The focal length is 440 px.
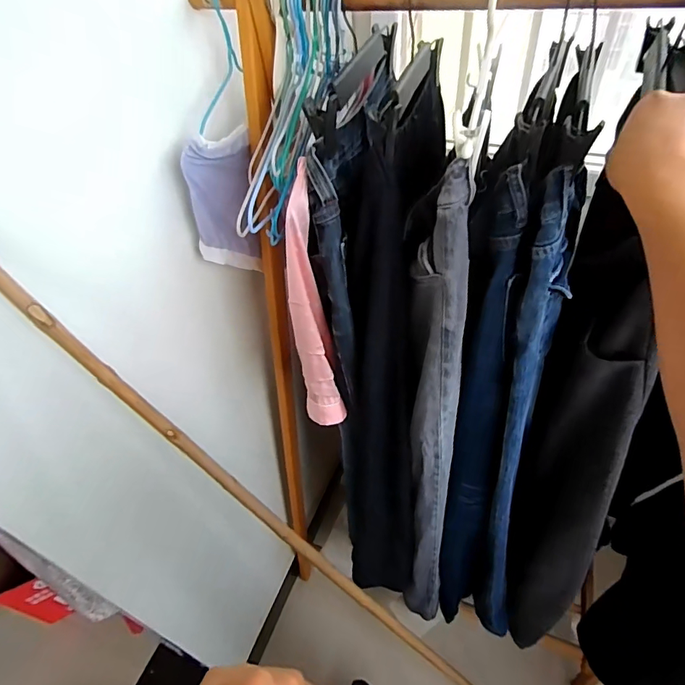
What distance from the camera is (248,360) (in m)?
0.843

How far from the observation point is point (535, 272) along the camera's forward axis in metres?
0.456

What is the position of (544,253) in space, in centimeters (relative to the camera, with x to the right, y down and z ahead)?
(20.4, -8.9, 44.6)

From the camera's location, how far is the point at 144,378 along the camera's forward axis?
636 mm

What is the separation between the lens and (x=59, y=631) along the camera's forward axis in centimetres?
112.8

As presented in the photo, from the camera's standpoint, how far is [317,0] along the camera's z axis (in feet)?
1.610

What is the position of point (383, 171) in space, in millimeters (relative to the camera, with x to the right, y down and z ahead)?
(42, -177, 460)

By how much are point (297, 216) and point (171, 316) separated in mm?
259

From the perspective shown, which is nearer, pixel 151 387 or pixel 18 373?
pixel 18 373

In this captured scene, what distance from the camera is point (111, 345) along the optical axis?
579 millimetres

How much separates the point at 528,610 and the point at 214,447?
66.8 cm

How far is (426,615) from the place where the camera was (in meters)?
1.010

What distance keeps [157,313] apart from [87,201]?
171 millimetres

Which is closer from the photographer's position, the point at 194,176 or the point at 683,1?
the point at 683,1

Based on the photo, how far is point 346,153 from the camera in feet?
1.762

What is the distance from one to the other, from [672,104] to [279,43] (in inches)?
16.71

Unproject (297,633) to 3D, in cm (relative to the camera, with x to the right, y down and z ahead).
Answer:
(-12.4, 80.8, 123.1)

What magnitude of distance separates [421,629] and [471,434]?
741mm

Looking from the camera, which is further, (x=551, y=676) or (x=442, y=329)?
(x=551, y=676)

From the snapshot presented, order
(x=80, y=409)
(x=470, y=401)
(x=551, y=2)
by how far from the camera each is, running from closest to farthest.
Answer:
(x=551, y=2) → (x=80, y=409) → (x=470, y=401)

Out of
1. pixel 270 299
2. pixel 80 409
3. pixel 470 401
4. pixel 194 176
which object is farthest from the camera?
pixel 270 299

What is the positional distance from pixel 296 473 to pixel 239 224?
70.4cm

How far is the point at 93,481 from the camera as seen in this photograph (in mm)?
554
